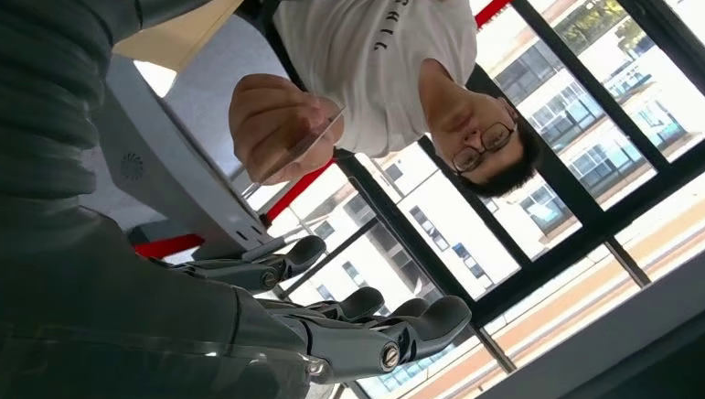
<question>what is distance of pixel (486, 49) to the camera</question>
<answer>Roughly 3499 millimeters from the viewpoint.</answer>
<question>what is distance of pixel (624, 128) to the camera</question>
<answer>Roughly 3155 millimeters from the viewpoint.</answer>
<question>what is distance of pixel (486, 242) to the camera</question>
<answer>Roughly 3614 millimeters from the viewpoint.</answer>
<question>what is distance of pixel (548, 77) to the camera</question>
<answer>Roughly 3361 millimeters from the viewpoint.</answer>
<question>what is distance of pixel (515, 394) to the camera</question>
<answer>Roughly 3009 millimeters from the viewpoint.</answer>
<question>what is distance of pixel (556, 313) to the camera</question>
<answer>Roughly 3659 millimeters from the viewpoint.</answer>
